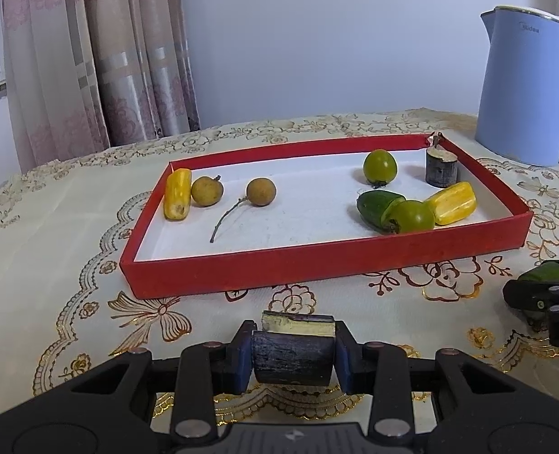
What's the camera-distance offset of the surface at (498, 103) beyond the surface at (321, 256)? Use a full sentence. Subtracting the depth of the surface at (321, 256) from that of the surface at (498, 103) gives 0.177 m.
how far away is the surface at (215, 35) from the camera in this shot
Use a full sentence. The camera sees the surface at (215, 35) at a depth of 1.095 m.
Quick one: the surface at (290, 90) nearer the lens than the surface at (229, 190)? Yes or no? no
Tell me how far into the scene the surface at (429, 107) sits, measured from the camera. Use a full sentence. In camera coordinates, the surface at (429, 107) has a depth of 1.024 m.
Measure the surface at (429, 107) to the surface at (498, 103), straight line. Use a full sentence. The distance of the surface at (429, 107) from the surface at (498, 103) is about 0.699 m.
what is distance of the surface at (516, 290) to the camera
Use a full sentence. The picture puts the surface at (516, 290) at a depth of 0.173 m.
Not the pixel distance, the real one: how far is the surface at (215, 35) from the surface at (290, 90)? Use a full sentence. The Euclidean distance from the surface at (215, 35) to the surface at (290, 90) measures 0.356 m.
